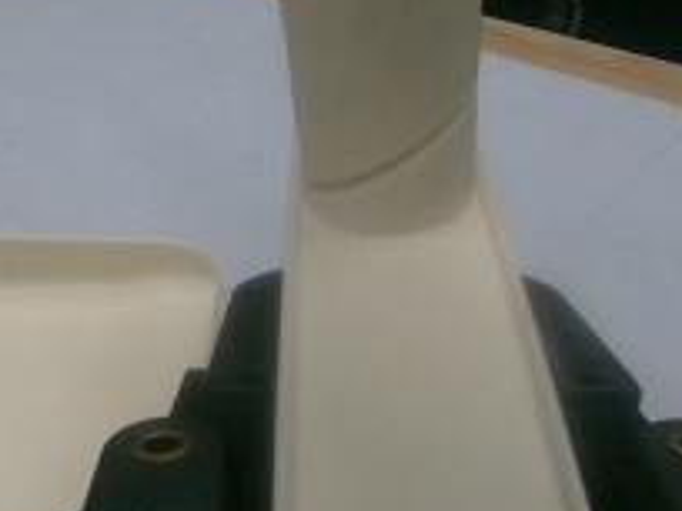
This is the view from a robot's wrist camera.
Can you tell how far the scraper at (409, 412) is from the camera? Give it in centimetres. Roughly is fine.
8 cm

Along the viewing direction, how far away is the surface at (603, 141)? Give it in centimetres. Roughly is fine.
30 cm

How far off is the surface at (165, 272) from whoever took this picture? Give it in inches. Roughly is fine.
9 in

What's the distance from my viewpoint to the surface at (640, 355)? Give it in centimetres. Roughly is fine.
20 cm

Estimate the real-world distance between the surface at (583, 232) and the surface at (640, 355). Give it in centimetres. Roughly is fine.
6 cm

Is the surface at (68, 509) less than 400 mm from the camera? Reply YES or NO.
YES

